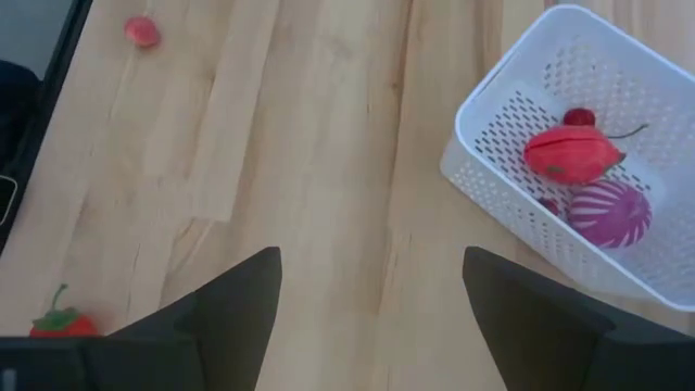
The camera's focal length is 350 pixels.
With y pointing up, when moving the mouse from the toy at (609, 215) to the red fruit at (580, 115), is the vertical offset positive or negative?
positive
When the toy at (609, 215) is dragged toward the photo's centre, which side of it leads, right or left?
left
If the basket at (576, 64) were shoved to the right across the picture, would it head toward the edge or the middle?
the edge
